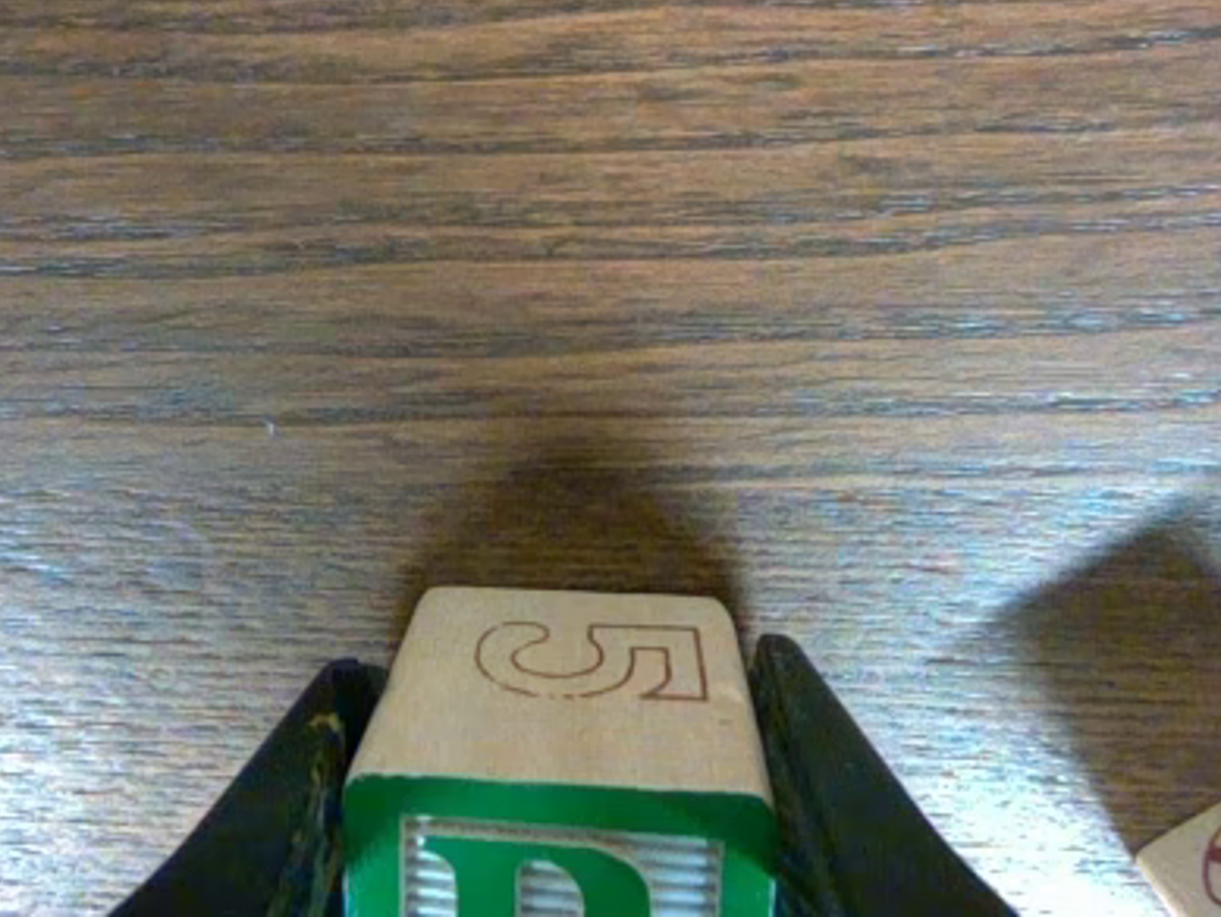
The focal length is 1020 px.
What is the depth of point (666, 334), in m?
0.095
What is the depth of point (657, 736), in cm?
7.6
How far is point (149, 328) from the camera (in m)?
0.097
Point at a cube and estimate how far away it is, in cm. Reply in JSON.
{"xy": [554, 792], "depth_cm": 7.1}
